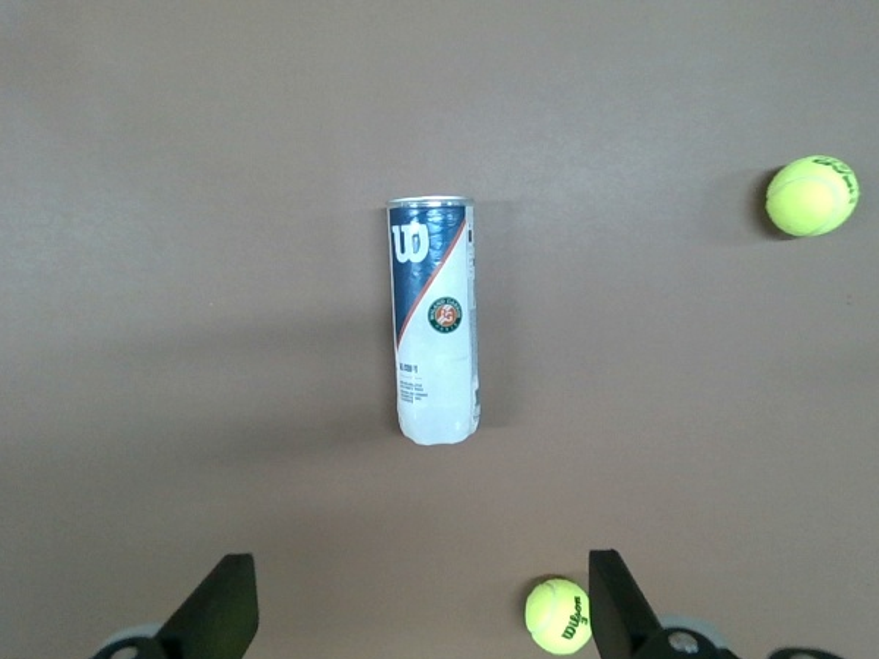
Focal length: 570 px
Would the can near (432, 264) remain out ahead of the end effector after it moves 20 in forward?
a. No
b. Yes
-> a
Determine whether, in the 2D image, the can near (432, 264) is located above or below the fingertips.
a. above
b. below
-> a
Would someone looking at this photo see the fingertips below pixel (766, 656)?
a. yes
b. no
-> b
